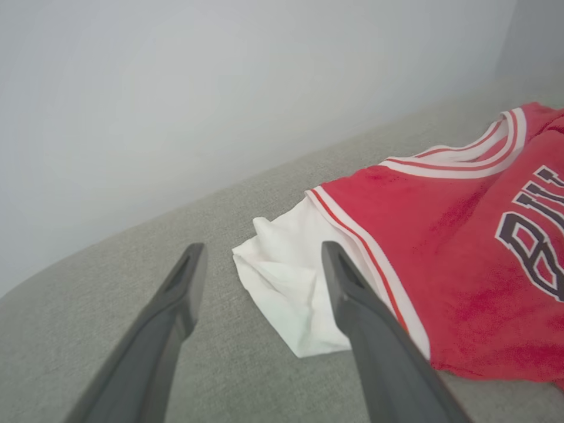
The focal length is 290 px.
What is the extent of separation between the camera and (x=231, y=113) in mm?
433

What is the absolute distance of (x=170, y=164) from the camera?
0.45 meters

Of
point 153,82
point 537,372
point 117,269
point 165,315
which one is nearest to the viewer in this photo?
point 165,315

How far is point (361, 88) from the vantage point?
0.49 metres

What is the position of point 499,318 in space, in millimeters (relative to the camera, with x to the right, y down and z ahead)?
(127, 63, 172)

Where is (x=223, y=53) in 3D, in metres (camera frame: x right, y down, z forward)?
(-0.080, -0.214, 0.377)

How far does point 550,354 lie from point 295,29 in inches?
16.93

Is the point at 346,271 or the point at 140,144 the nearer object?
the point at 346,271

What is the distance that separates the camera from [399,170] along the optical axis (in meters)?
0.29

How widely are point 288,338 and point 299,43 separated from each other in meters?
0.39

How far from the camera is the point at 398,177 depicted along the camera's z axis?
285 millimetres

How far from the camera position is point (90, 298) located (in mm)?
255

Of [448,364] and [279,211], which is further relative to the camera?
[279,211]

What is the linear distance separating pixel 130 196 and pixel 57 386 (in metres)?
0.30

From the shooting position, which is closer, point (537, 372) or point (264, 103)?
point (537, 372)

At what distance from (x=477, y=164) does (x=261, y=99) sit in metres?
0.30

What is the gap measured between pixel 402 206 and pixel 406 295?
8.9 centimetres

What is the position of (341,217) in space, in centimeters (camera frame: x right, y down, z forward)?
(5.1, 0.5, 25.7)

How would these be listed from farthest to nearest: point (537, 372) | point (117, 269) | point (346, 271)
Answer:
point (117, 269) → point (537, 372) → point (346, 271)

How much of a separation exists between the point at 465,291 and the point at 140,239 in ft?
0.96

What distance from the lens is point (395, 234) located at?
236mm

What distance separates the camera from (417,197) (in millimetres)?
260

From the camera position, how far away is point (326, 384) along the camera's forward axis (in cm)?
17.4
